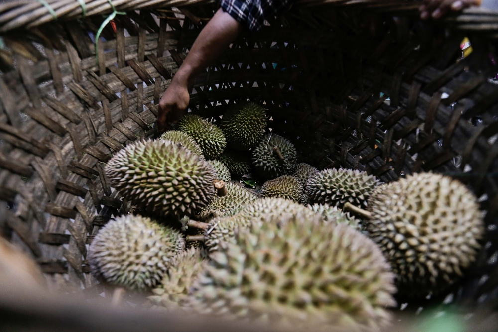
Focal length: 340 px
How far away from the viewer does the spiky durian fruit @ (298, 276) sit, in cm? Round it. ~37 centimeters
